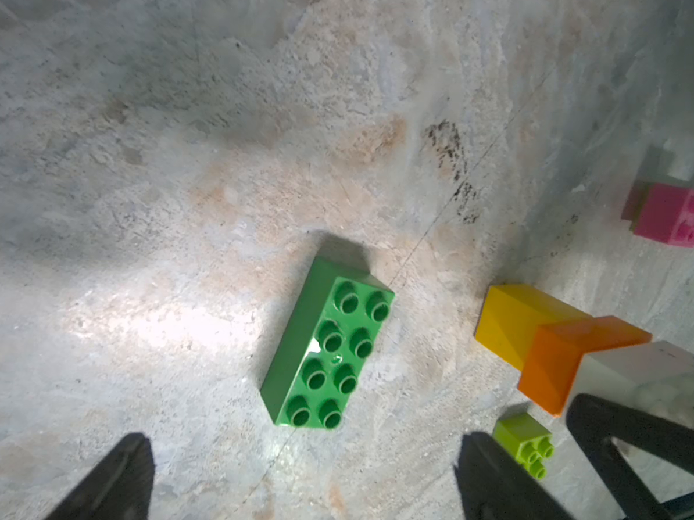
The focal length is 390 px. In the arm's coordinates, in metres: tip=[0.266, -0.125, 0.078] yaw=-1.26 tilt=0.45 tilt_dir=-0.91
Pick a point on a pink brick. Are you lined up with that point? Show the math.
Pink brick: pixel (678, 209)
Where the gripper would land: (232, 305)
Gap right in the image: about 0.257 m
Gap up in the image: about 0.015 m
Image right, in the arm's axes = (cos(yaw), sin(yaw)) = (cos(-1.26), sin(-1.26)) = (0.306, -0.952)
Image up, in the arm's axes = (-sin(yaw), cos(yaw)) = (0.952, 0.306)
Move = gap right * image right + gap up * image up = 0.257 * (0.306, -0.952) + 0.015 * (0.952, 0.306) = (0.093, -0.240) m
New position = tip + move = (0.266, -0.125) + (0.093, -0.240) = (0.359, -0.365) m
Length of the move = sqrt(0.093^2 + (-0.240)^2) = 0.257 m
Lined up (within 0.02 m)? 0.257 >= 0.02, so no
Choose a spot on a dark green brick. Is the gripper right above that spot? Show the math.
Dark green brick: pixel (344, 301)
Where the gripper would land: (232, 305)
Gap right in the image: about 0.041 m
Gap up in the image: about 0.001 m
Image right, in the arm's axes = (cos(yaw), sin(yaw)) = (cos(-1.26), sin(-1.26)) = (0.306, -0.952)
Image up, in the arm's axes = (-sin(yaw), cos(yaw)) = (0.952, 0.306)
Move = gap right * image right + gap up * image up = 0.041 * (0.306, -0.952) + 0.001 * (0.952, 0.306) = (0.013, -0.039) m
New position = tip + move = (0.266, -0.125) + (0.013, -0.039) = (0.279, -0.164) m
Length of the move = sqrt(0.013^2 + (-0.039)^2) = 0.041 m
Lined up (within 0.02 m)? 0.041 >= 0.02, so no
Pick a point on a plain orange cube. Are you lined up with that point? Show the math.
Plain orange cube: pixel (565, 340)
Where the gripper would land: (232, 305)
Gap right in the image: about 0.138 m
Gap up in the image: about -0.023 m
Image right, in the arm's axes = (cos(yaw), sin(yaw)) = (cos(-1.26), sin(-1.26)) = (0.306, -0.952)
Image up, in the arm's axes = (-sin(yaw), cos(yaw)) = (0.952, 0.306)
Move = gap right * image right + gap up * image up = 0.138 * (0.306, -0.952) + (-0.023) * (0.952, 0.306) = (0.020, -0.138) m
New position = tip + move = (0.266, -0.125) + (0.020, -0.138) = (0.286, -0.263) m
Length of the move = sqrt(0.020^2 + (-0.138)^2) = 0.139 m
Lined up (within 0.02 m)? 0.139 >= 0.02, so no
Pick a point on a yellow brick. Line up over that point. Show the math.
Yellow brick: pixel (519, 308)
Where the gripper would land: (232, 305)
Gap right in the image: about 0.145 m
Gap up in the image: about -0.025 m
Image right, in the arm's axes = (cos(yaw), sin(yaw)) = (cos(-1.26), sin(-1.26)) = (0.306, -0.952)
Image up, in the arm's axes = (-sin(yaw), cos(yaw)) = (0.952, 0.306)
Move = gap right * image right + gap up * image up = 0.145 * (0.306, -0.952) + (-0.025) * (0.952, 0.306) = (0.021, -0.146) m
New position = tip + move = (0.266, -0.125) + (0.021, -0.146) = (0.287, -0.271) m
Length of the move = sqrt(0.021^2 + (-0.146)^2) = 0.148 m
Lined up already (within 0.02 m)? 0.148 >= 0.02, so no
